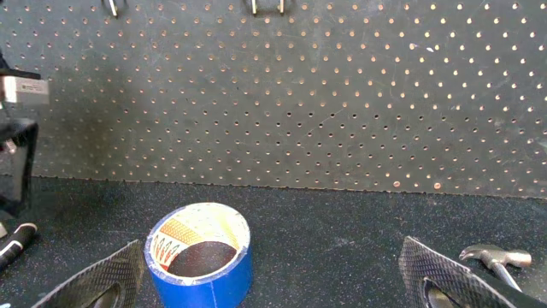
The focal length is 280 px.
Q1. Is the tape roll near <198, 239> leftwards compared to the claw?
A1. yep

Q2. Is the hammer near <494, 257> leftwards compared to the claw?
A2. nope

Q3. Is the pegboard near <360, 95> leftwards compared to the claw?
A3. nope

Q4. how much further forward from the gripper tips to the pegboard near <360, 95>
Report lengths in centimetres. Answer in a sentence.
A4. In the pointing direction, the distance still to close between the jaws and the pegboard near <360, 95> is 23.7 cm.

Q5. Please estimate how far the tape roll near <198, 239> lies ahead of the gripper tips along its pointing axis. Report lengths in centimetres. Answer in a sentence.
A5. Along the gripper's pointing direction, the tape roll near <198, 239> lies ahead of the fingertips by 14.7 cm.

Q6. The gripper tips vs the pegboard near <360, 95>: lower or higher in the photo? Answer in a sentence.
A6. The gripper tips are lower in the photo.

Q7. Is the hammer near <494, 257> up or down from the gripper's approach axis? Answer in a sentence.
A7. In the gripper's frame, the vertical direction toward the hammer near <494, 257> is down.

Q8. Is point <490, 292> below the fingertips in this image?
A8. Yep.

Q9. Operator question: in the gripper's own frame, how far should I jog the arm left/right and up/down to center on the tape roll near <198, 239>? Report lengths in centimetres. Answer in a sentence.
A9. The in-plane displacement from the gripper axis to the tape roll near <198, 239> amounts to 8.1 cm to the left and 14.6 cm down.

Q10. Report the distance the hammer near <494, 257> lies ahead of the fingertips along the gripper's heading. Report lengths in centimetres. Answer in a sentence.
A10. Along the gripper's pointing direction, the hammer near <494, 257> lies ahead of the fingertips by 11.8 cm.

